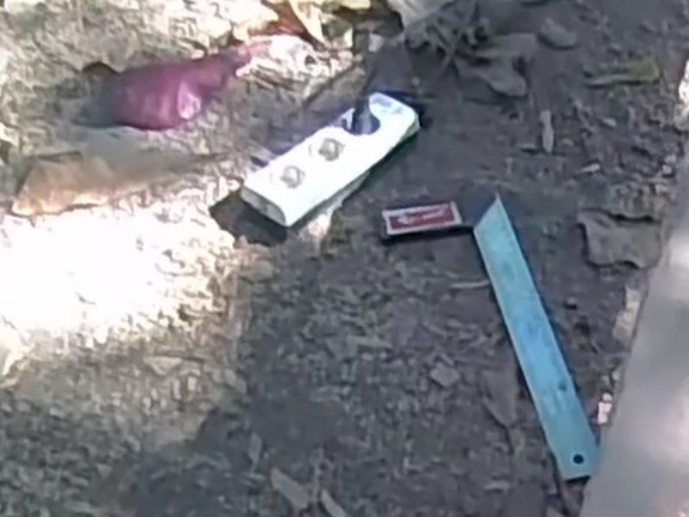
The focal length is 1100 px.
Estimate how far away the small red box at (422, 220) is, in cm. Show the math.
Edge pixels: (382, 223), (460, 214)
Physical size ≈ 7.3 cm
Apparent size = sqrt((460 - 382)^2 + (223 - 214)^2) = 79 px
Depth = focal length * physical size / apparent size = 1100 * 7.3 / 79 = 101.6 cm
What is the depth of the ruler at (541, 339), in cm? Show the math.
Edge pixels: (482, 215), (585, 478)
Physical size ≈ 24.2 cm
Apparent size = sqrt((585 - 482)^2 + (478 - 215)^2) = 282 px
Depth = focal length * physical size / apparent size = 1100 * 24.2 / 282 = 94.4 cm
